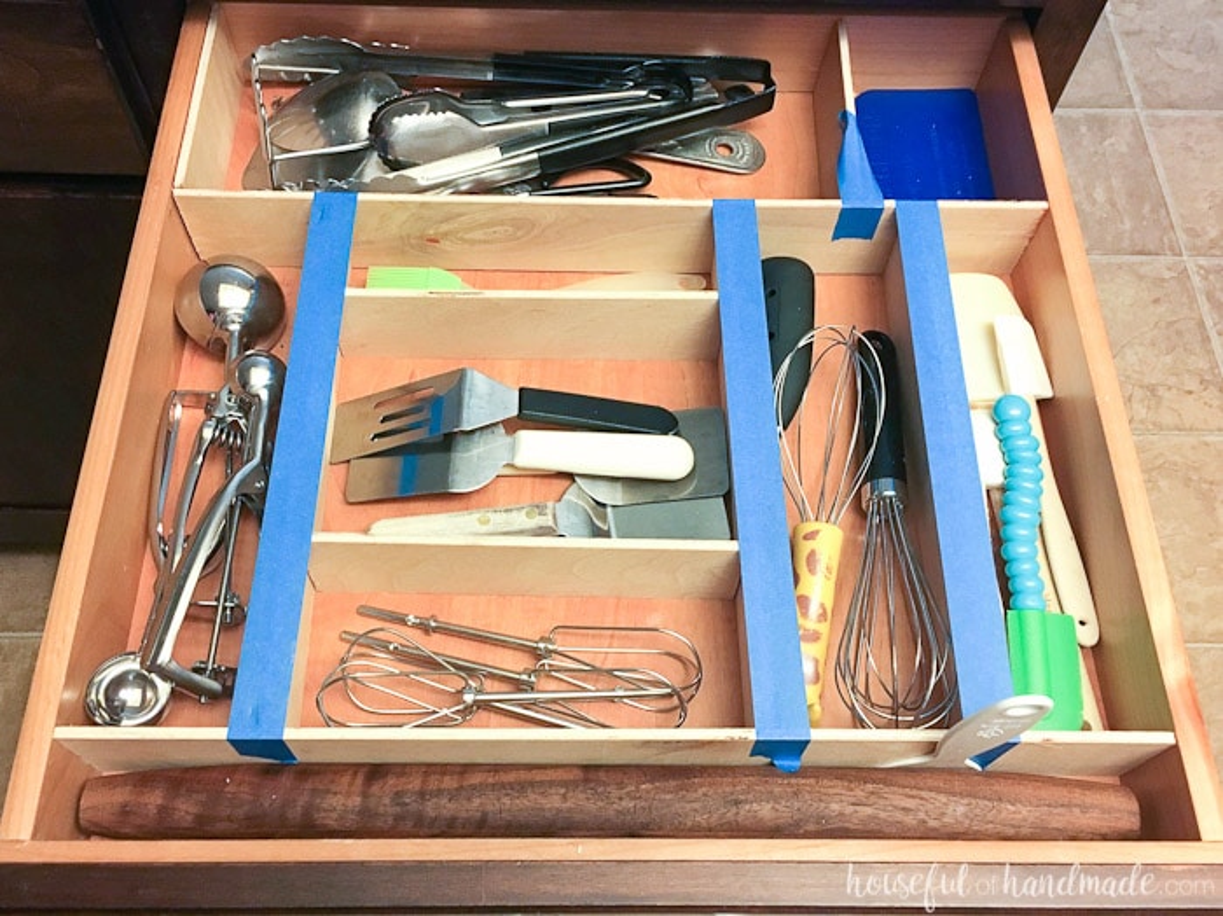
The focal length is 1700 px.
Query: Let's figure out how wide the white plastic spatula at x=1021, y=374 is.
(A) 5 centimeters
(B) 3 centimeters
Result: A
Query: Across, is the blue painter's tape at x=296, y=486 bigger than 4.9 centimeters?
(A) Yes
(B) No
Result: B
Query: Please compare the white plastic spatula at x=1021, y=374 and the wooden rolling pin and say which is nearer to the camera.
(A) the wooden rolling pin
(B) the white plastic spatula
Result: A
Query: What does the wooden rolling pin measure lengthwise?
(A) 50 centimeters
(B) 73 centimeters
(C) 23 centimeters
(D) 34 centimeters
Result: A
Query: what depth is the whisk with yellow handle at x=825, y=479 at
(A) 187 centimeters
(B) 44 centimeters
(C) 91 centimeters
(D) 21 centimeters
Result: C
Query: How far is the wooden rolling pin at x=594, y=808 away from the blue painter's tape at x=296, y=486?
(A) 13 centimeters
(B) 4 centimeters
(C) 7 centimeters
(D) 22 centimeters
Result: D
